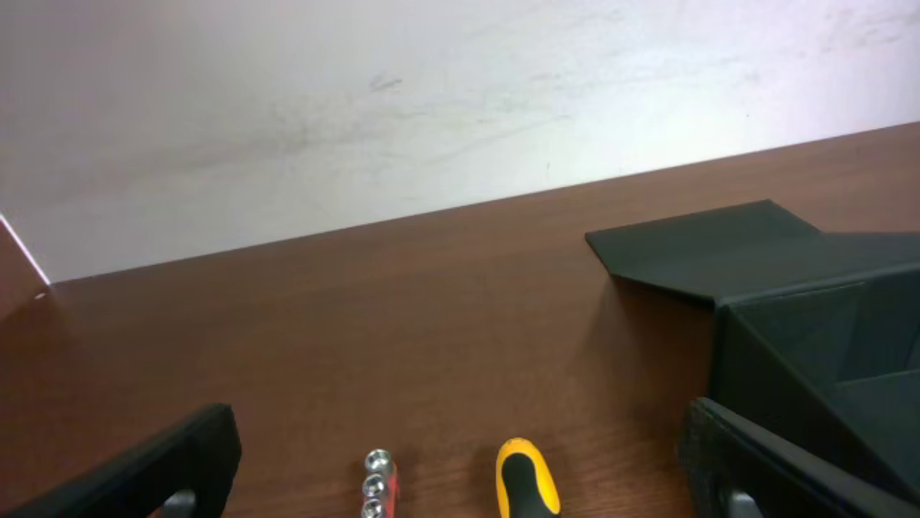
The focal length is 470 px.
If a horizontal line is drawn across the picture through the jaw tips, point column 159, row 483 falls below it.
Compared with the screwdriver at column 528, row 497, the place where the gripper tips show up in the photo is higher.
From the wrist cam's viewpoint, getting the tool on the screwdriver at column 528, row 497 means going down.
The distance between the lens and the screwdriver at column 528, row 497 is 23 centimeters.
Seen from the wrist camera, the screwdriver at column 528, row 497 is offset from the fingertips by 3 centimeters right.
